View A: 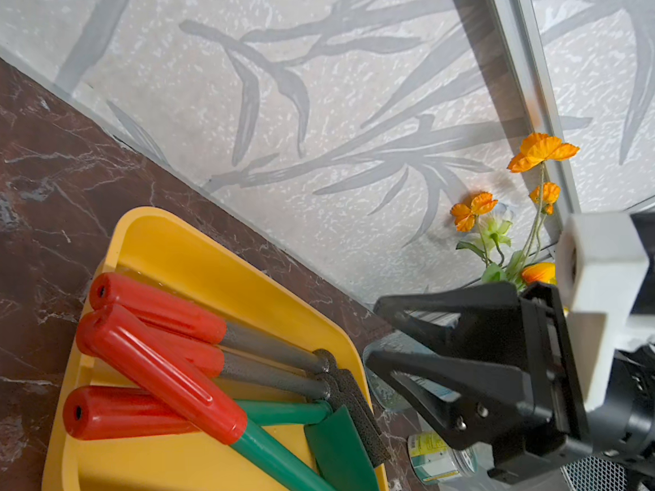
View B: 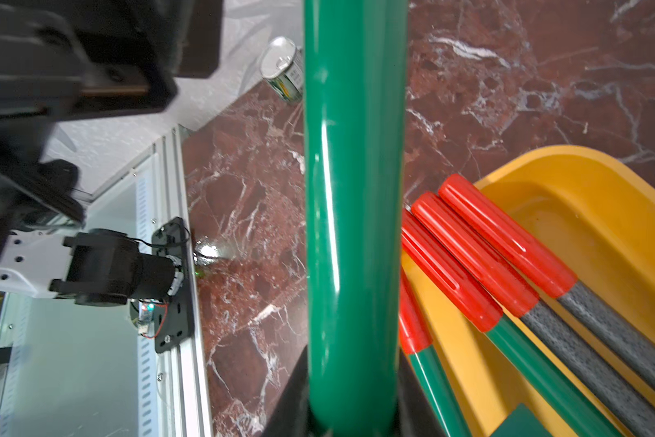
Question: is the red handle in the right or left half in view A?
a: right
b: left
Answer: b

